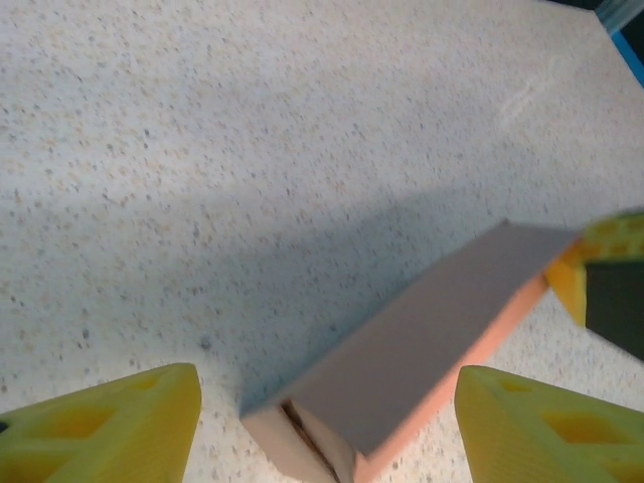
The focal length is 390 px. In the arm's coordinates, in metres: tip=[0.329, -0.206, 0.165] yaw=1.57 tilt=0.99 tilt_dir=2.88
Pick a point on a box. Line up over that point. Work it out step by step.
Box: at (338, 423)
Spot straight below the gripper: (231, 415)
Error right in the image ≈ 0.016 m
Error up in the image ≈ -0.008 m
Image right, in the arm's axes = (cos(yaw), sin(yaw)) = (cos(1.57), sin(1.57)) = (0.001, 1.000)
Image up, in the arm's axes = (-sin(yaw), cos(yaw)) = (-1.000, 0.001)
Move = error right × image right + error up × image up = 0.016 × (0.001, 1.000) + (-0.008) × (-1.000, 0.001) = (0.008, 0.016) m
Target = tip + move = (0.329, -0.206) + (0.008, 0.016) = (0.337, -0.190) m
Length of the move = √(0.008² + 0.016²) = 0.018 m
Lined up before the move (within 0.02 m)? 0.018 < 0.02, so yes
